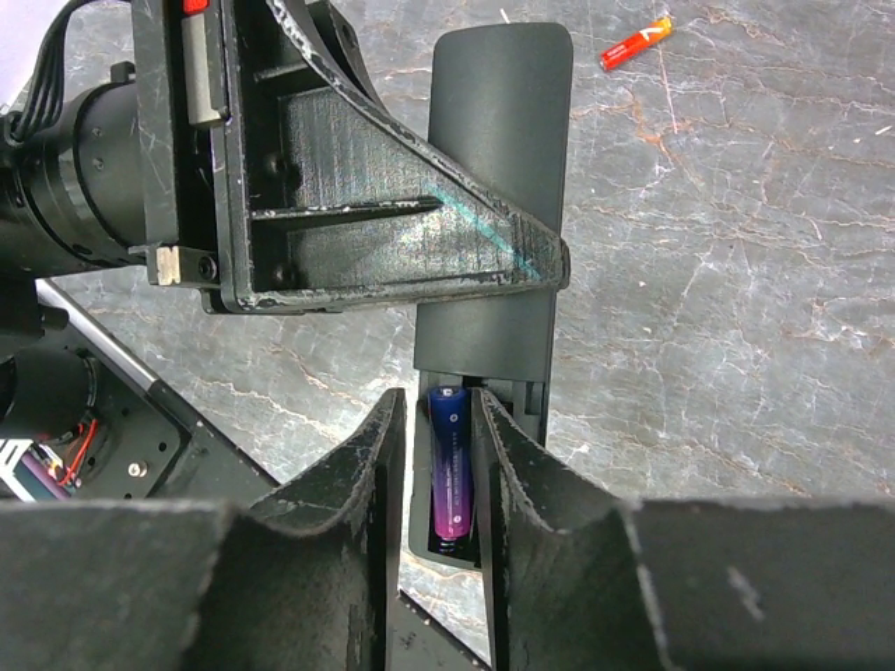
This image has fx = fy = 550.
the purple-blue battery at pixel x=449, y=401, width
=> 1.0 cm
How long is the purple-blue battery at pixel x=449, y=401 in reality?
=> 4.2 cm
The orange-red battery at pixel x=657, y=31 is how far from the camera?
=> 31.8 cm
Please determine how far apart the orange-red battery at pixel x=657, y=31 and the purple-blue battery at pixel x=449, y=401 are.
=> 28.9 cm
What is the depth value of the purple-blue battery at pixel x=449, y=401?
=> 14.6 cm
